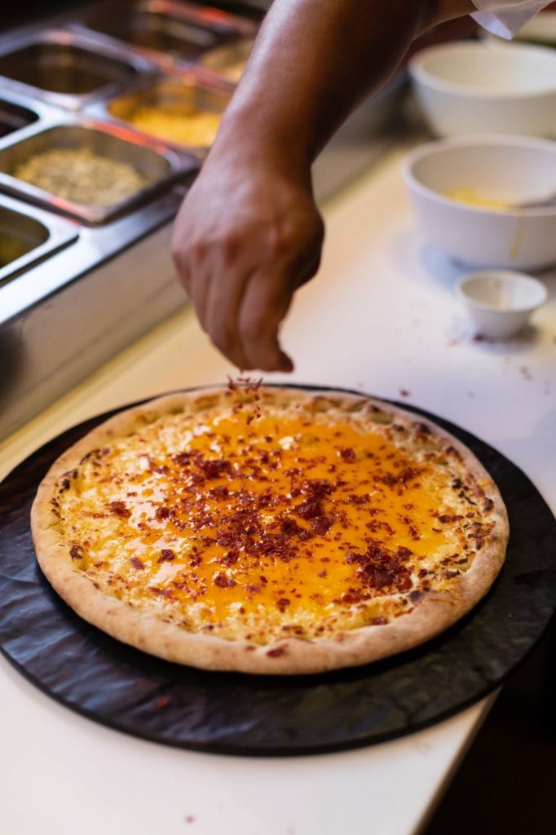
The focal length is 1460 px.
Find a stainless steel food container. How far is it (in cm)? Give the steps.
Location: (169, 101)
Edge pixels: (88, 112), (231, 93)
Apparent size = √((231 − 88)² + (112 − 93)²) = 144 px
Actual size ≈ 15.4 cm
Depth = focal length × actual size / apparent size = 1460 × 15.4 / 144 = 156.1 cm
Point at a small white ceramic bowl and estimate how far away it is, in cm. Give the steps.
Location: (500, 301)
Edge pixels: (456, 293), (544, 303)
Apparent size = √((544 − 456)² + (303 − 293)²) = 89 px
Actual size ≈ 7.8 cm
Depth = focal length × actual size / apparent size = 1460 × 7.8 / 89 = 128.0 cm
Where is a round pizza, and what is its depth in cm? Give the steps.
Location: (269, 530)
Edge pixels: (32, 523), (506, 533)
Apparent size = √((506 − 32)² + (533 − 523)²) = 474 px
Actual size ≈ 33.2 cm
Depth = focal length × actual size / apparent size = 1460 × 33.2 / 474 = 102.3 cm
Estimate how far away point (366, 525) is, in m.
1.030
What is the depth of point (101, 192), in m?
1.382
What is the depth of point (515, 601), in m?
0.985
